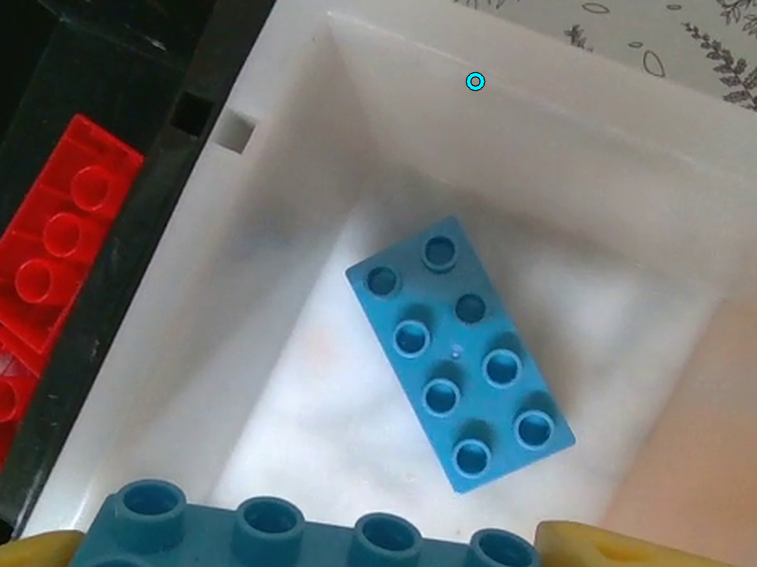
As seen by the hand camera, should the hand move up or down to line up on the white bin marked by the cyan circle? Up.
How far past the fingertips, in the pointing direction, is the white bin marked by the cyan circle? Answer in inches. 2 inches.
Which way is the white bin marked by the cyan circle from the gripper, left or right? Right.
